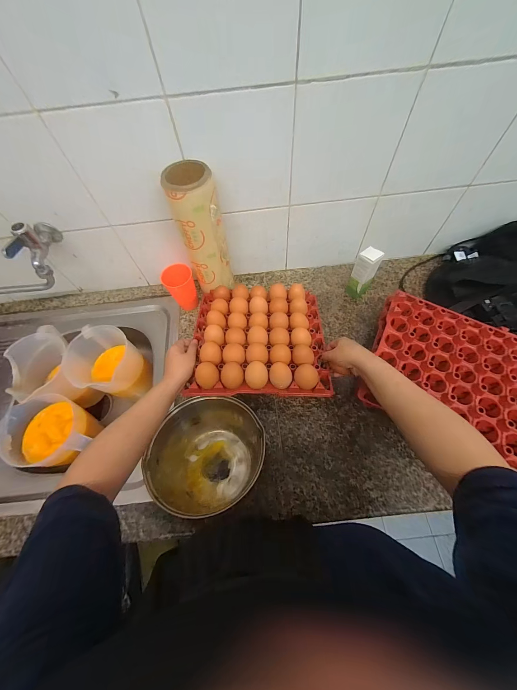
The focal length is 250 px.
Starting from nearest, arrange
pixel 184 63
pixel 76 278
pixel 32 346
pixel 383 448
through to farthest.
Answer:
pixel 184 63, pixel 383 448, pixel 32 346, pixel 76 278

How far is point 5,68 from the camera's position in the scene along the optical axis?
35.6 cm

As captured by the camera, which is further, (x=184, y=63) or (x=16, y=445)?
(x=16, y=445)

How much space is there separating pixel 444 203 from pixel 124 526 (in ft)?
3.252

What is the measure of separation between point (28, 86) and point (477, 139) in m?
0.785

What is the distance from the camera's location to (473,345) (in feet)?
1.703

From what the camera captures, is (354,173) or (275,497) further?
(354,173)

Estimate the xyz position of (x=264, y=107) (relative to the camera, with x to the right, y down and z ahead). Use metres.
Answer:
(0.009, -0.397, 0.424)

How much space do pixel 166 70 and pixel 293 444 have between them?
66.3 cm

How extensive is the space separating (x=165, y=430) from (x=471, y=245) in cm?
92.7

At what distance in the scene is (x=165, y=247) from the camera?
2.125 feet

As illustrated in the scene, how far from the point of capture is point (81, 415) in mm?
585

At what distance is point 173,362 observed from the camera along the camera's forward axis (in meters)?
0.491

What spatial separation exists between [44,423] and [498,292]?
111.1cm

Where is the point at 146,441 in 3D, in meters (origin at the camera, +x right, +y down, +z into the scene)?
(-0.180, 0.155, 0.408)

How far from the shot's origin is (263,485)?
1.631ft

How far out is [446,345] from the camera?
0.521 metres

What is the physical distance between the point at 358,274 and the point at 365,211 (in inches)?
5.73

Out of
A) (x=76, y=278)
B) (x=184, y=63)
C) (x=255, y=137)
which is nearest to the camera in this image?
(x=184, y=63)

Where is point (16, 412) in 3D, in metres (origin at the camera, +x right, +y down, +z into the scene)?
(-0.566, 0.158, 0.591)

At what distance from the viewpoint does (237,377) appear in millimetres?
480

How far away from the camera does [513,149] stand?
1.987 ft

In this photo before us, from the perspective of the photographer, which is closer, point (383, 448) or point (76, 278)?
point (383, 448)
